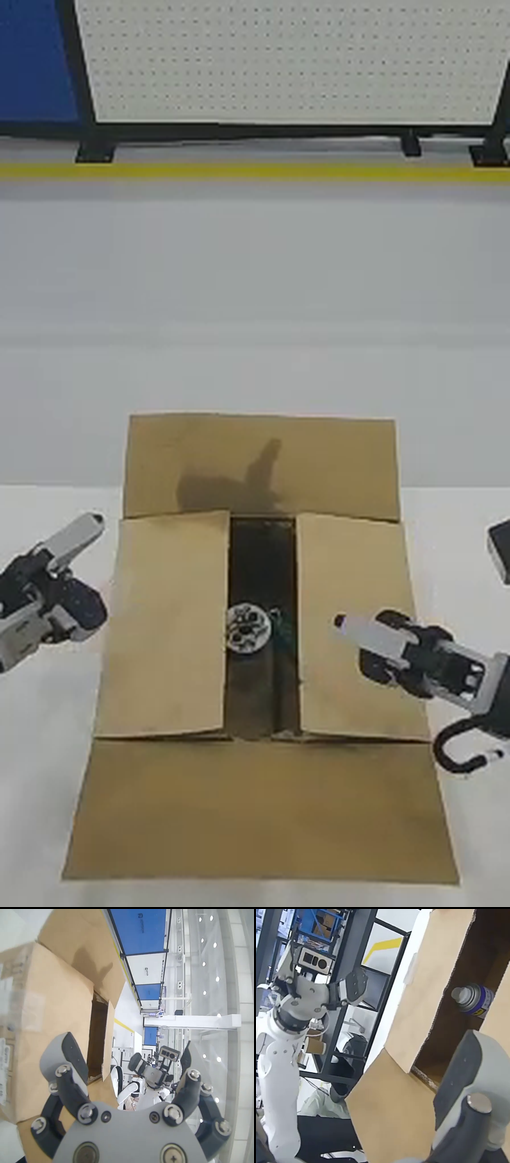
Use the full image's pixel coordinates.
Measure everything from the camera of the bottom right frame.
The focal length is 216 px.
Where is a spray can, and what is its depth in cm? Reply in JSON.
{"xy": [474, 998], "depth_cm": 28.8}
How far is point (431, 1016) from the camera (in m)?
0.267
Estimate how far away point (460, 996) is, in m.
0.296
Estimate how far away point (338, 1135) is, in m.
1.046
